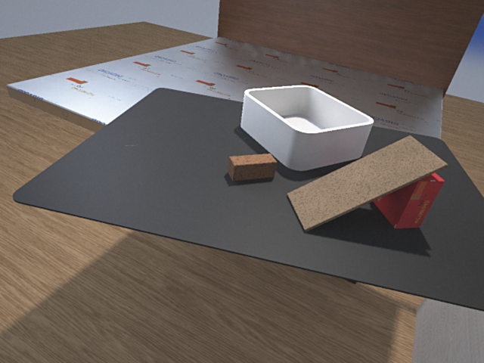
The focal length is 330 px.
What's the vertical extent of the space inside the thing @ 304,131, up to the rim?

5.7 cm

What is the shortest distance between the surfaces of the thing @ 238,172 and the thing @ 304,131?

3.0 cm

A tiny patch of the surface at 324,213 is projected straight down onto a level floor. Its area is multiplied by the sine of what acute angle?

59 degrees

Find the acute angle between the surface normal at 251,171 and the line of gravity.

90 degrees

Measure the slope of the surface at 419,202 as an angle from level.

90 degrees

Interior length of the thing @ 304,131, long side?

17.0 cm

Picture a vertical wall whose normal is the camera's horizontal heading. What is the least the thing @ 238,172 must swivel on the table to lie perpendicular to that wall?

67 degrees

